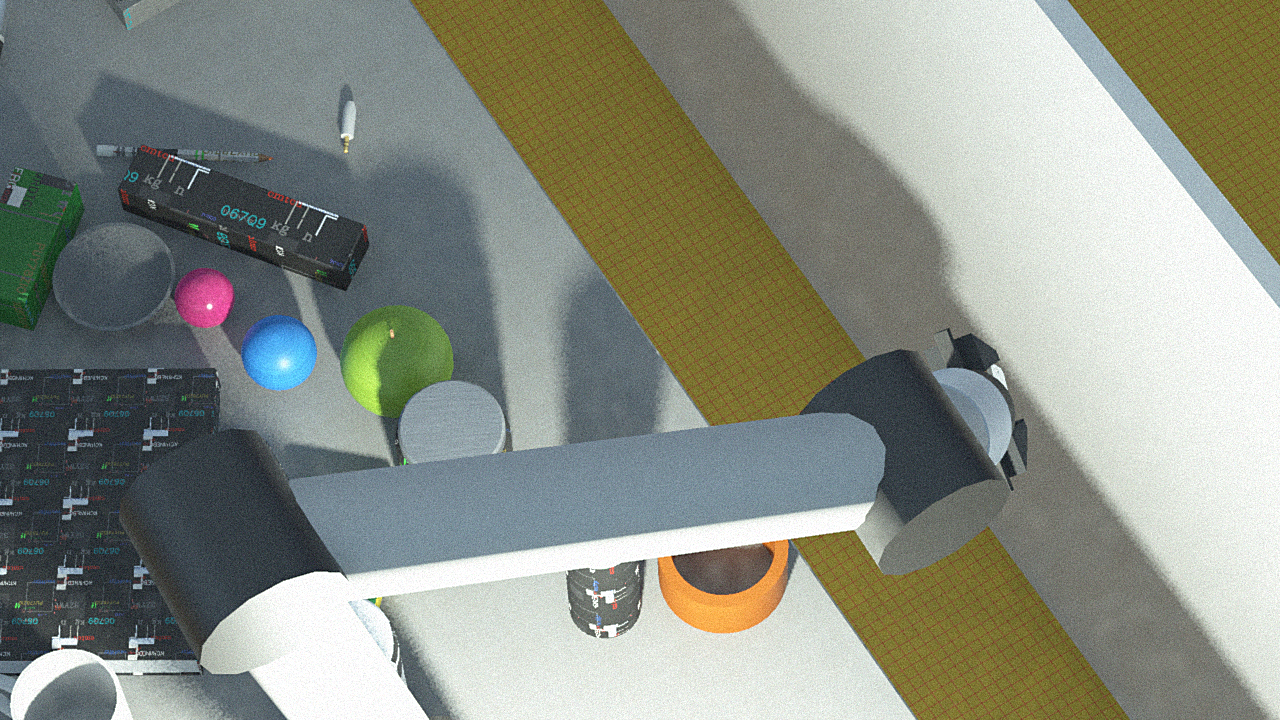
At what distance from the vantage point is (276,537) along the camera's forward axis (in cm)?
214.8

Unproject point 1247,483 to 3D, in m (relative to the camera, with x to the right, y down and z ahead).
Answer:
(0.454, 0.092, 2.924)

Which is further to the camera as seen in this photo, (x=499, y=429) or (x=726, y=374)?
(x=726, y=374)

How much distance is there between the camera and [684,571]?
2875 millimetres

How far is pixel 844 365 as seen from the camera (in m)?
3.650

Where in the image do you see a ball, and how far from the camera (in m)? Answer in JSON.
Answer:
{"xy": [279, 352], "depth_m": 2.905}

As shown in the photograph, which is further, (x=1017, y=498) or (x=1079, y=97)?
(x=1017, y=498)

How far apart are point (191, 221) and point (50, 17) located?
0.239 meters

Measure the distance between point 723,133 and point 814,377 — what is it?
251 millimetres

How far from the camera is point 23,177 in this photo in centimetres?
298.8

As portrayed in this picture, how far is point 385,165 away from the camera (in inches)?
119.60

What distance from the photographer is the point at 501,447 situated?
110.58 inches

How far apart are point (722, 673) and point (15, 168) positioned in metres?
0.673

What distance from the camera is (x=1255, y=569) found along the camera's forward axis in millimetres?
3002

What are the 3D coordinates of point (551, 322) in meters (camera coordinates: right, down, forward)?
(-0.067, -0.029, 2.972)

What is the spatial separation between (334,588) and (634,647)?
70.1 centimetres

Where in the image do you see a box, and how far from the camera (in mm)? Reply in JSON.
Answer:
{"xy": [33, 240], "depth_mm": 2963}

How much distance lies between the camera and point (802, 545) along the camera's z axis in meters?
3.567

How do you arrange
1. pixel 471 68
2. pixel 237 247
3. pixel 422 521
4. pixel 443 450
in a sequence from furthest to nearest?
pixel 471 68
pixel 237 247
pixel 443 450
pixel 422 521
